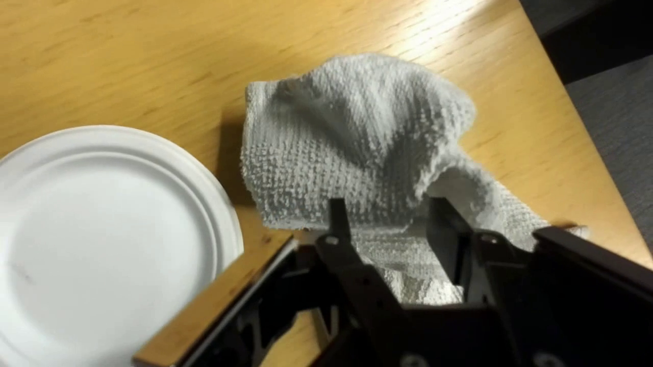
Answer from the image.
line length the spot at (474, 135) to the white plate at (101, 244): 278 mm
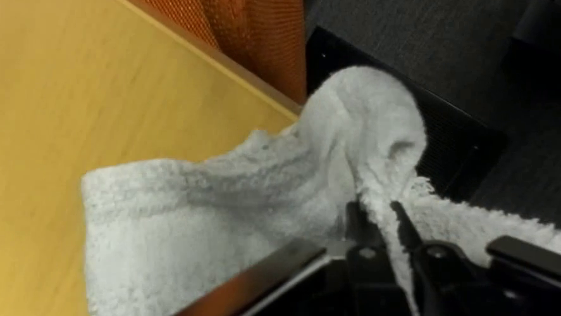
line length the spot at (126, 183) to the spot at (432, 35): 887 mm
